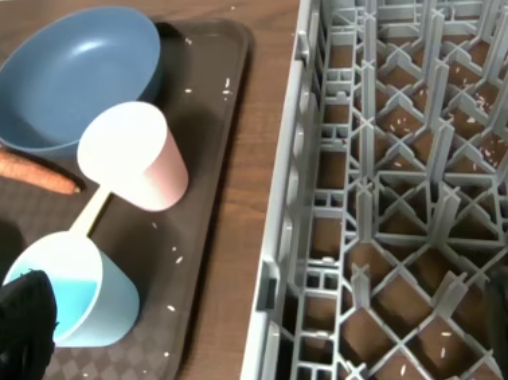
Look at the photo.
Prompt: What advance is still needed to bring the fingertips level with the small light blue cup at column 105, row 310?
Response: Approximately 15.4 cm.

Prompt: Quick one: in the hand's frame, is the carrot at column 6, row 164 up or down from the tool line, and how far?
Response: 13.2 cm down.

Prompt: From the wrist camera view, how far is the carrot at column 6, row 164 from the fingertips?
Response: Approximately 44.1 cm.

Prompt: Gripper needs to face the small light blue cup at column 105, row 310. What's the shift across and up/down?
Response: 10.9 cm left, 15.8 cm down.

